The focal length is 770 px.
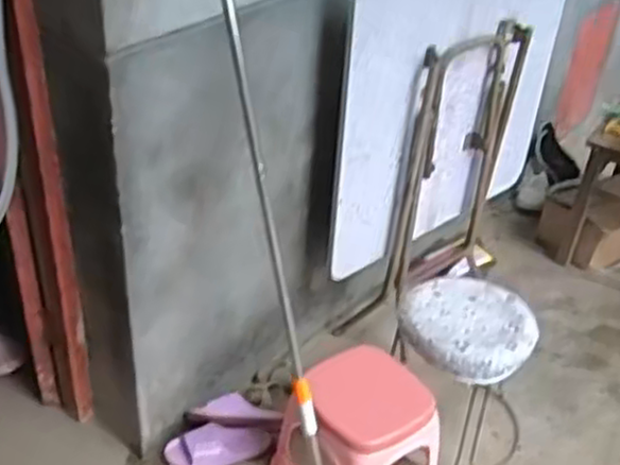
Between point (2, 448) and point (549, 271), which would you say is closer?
point (2, 448)

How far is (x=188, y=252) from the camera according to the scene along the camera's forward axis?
1.528 meters

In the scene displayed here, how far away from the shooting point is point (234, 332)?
172.1 cm

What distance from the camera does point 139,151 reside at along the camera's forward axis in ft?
4.276

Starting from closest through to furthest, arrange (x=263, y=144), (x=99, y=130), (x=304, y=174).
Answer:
(x=99, y=130) < (x=263, y=144) < (x=304, y=174)

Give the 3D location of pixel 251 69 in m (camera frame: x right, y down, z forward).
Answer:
(-0.112, -0.308, 1.449)

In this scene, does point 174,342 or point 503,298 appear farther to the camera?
point 503,298

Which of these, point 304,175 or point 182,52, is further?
point 304,175

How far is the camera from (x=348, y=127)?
5.477 feet

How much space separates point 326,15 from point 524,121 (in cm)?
82.1

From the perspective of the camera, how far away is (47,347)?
164.3 centimetres

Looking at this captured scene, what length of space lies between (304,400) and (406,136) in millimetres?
716

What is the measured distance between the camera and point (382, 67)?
165.2cm

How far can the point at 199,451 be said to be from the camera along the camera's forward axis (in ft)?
5.572

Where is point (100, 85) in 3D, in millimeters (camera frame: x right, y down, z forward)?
(-333, -234, 1193)

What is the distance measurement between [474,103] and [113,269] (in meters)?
0.983

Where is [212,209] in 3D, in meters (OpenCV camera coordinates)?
(-0.194, -0.046, 1.521)

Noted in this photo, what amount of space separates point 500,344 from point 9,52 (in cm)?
112.8

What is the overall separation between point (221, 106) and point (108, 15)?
31.0cm

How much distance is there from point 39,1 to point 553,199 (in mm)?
1870

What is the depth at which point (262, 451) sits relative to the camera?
1.719 meters

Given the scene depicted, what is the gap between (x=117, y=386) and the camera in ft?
5.486

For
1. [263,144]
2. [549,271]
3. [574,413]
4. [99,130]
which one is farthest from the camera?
[549,271]
